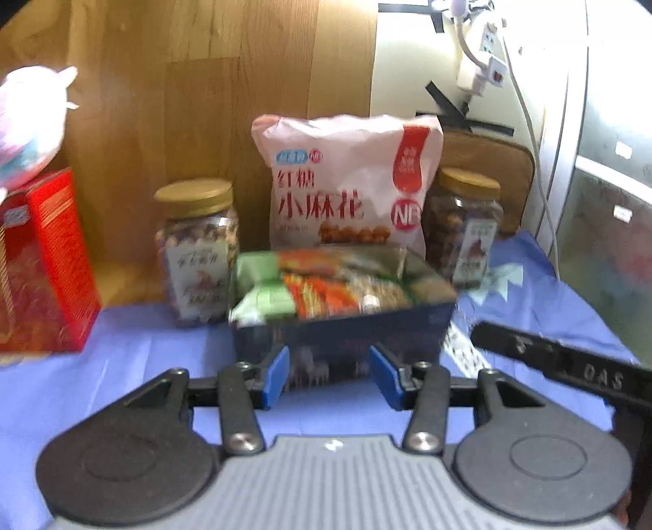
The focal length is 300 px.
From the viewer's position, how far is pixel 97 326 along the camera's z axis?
0.29 m

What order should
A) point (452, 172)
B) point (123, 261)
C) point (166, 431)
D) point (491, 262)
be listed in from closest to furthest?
point (166, 431) → point (123, 261) → point (452, 172) → point (491, 262)

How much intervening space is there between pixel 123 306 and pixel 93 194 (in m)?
0.15

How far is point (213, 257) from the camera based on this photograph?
0.947ft

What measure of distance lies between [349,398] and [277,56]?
36.9 centimetres

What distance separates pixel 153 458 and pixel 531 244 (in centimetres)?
63.0

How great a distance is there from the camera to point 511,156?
440 mm

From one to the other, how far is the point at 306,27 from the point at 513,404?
394 mm

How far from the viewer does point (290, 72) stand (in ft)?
0.96

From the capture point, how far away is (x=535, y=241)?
0.50 meters

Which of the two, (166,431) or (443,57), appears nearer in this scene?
(166,431)

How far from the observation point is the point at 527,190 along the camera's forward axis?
50.7 centimetres

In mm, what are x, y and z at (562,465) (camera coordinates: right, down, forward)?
(44, 36, 37)

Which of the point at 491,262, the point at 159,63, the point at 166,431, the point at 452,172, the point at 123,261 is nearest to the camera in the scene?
the point at 166,431

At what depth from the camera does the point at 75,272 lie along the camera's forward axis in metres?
0.25

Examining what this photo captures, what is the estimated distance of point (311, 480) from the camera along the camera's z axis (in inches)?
1.83

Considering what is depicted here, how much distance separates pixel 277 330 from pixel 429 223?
27.9cm

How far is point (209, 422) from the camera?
0.21 metres

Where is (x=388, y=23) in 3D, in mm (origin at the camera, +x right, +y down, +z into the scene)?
(73, -343, 292)

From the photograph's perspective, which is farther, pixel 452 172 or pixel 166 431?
pixel 452 172

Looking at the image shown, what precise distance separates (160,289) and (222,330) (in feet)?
0.41

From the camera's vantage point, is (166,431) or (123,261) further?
(123,261)

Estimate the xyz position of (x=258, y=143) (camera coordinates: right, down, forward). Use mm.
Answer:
(-84, -152, 308)
